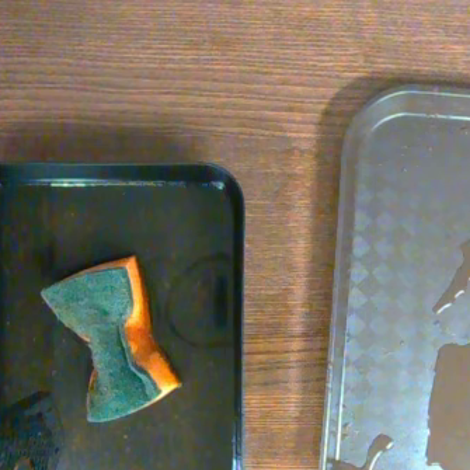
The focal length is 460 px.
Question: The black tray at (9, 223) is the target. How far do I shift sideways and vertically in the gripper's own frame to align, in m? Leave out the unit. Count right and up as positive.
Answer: -0.187, -0.044

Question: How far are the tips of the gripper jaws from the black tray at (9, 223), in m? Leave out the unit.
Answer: 0.285

